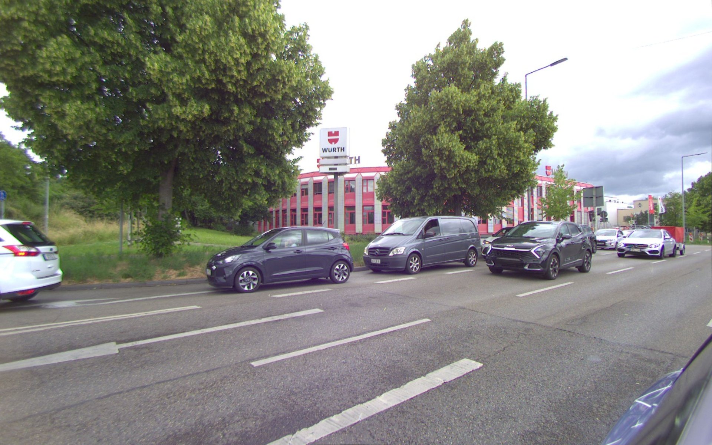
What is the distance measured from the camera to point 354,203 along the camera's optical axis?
40.5 m

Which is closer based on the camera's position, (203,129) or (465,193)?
(203,129)

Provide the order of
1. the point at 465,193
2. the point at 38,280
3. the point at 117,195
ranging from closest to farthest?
the point at 38,280, the point at 117,195, the point at 465,193

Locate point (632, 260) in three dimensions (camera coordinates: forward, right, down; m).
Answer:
(15.60, 11.90, 1.73)

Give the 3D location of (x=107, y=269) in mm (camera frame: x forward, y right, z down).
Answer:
(9936, -6576, 1323)

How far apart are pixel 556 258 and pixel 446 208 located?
10782 millimetres

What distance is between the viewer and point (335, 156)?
90.7 ft

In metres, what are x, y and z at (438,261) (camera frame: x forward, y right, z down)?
(12.20, 2.89, 1.37)

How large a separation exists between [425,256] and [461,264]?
2.70 m

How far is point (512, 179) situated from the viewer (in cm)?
2131

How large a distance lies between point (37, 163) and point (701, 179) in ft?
263

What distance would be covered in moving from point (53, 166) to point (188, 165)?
154 inches

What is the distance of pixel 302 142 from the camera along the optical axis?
519 inches

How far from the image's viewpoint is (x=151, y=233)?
11.6m

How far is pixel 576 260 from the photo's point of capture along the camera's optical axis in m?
11.3

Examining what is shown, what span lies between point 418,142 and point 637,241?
11718 mm

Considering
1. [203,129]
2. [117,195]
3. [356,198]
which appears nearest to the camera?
[203,129]

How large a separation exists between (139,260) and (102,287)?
1719 millimetres

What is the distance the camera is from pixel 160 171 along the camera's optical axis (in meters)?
11.8

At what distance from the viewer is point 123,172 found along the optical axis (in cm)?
1283

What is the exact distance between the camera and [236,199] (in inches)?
568

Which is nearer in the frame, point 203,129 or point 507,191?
point 203,129

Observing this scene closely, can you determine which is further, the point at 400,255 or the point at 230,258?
the point at 400,255
